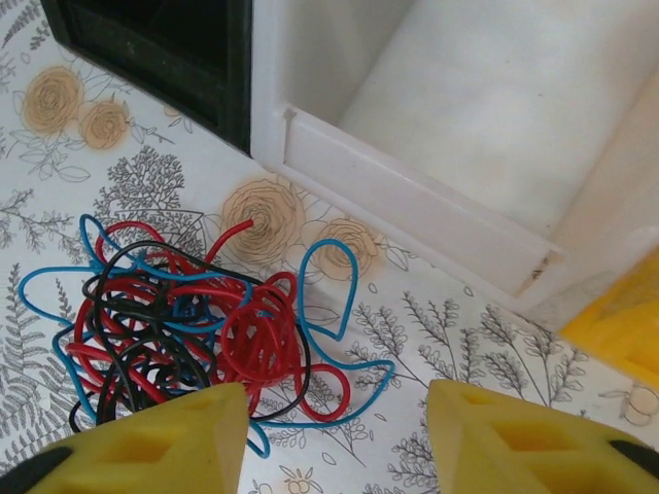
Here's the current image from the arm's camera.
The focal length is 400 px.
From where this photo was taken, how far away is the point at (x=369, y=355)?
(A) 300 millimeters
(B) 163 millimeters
B
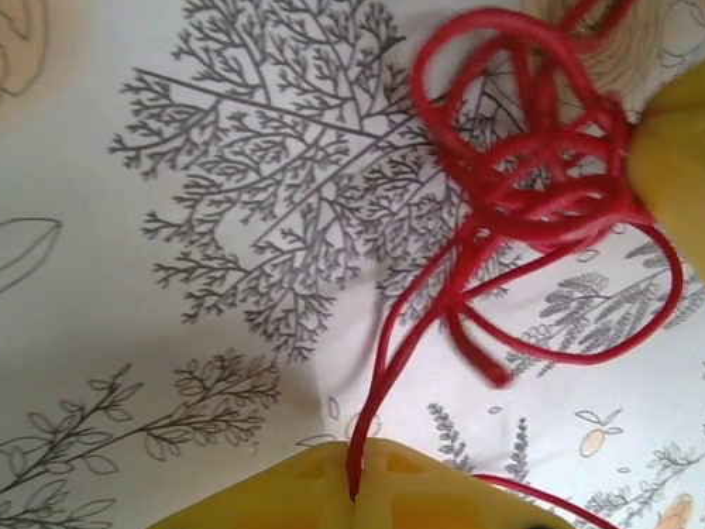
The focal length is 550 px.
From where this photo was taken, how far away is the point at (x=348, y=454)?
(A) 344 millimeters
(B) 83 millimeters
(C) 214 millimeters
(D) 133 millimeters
B
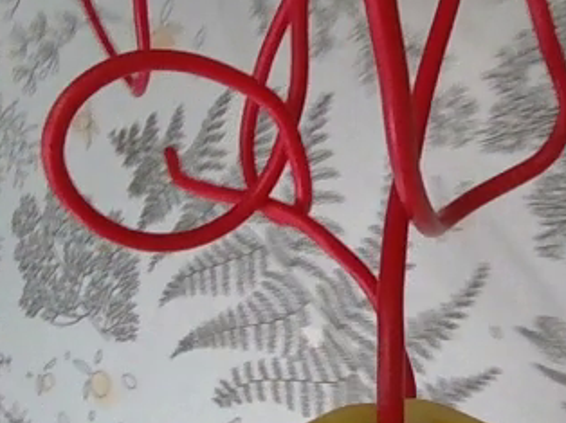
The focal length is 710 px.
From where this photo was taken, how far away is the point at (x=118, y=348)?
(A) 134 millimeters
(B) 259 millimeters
B
